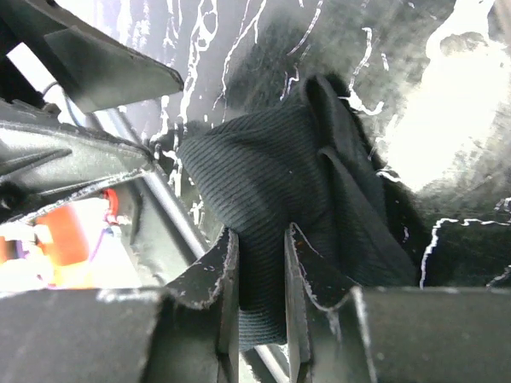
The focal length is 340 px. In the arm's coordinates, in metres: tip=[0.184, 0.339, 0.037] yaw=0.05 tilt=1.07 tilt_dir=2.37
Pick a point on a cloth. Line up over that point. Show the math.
Cloth: pixel (280, 165)
Spot straight below the gripper: (309, 217)
Gap right in the image ≈ 0.021 m (measured parallel to the ground, though from here the point appears left of the landing spot)
Gap up in the image ≈ 0.030 m
Image right, in the arm's axes = (cos(yaw), sin(yaw)) = (cos(0.05), sin(0.05)) = (0.999, 0.050)
Image up, in the arm's axes = (-sin(yaw), cos(yaw)) = (-0.050, 0.999)
Move = gap right · image right + gap up · image up = 0.021 · (0.999, 0.050) + 0.030 · (-0.050, 0.999) = (0.019, 0.031) m
Goal = tip + move = (0.184, 0.339) + (0.019, 0.031) = (0.203, 0.370) m
Distance to move = √(0.019² + 0.031²) = 0.036 m
Already lined up (within 0.02 m)? 0.036 ≥ 0.02, so no
